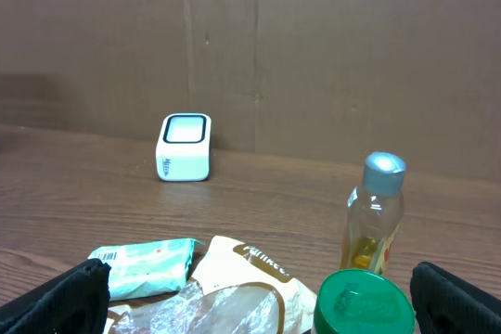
how far left right up down to get on the green-lidded jar at <364, 305> Answer: Needs 6.6 cm to the right and 10.2 cm down to point at the green-lidded jar at <364, 305>.
Am I, at my fingertips, closer than 13 cm to the teal packet at <149, 264>? Answer yes or no. Answer: No
If the gripper moves 10 cm in the direction it points, is it still short of the green-lidded jar at <364, 305>, or not? Answer yes or no. Answer: No
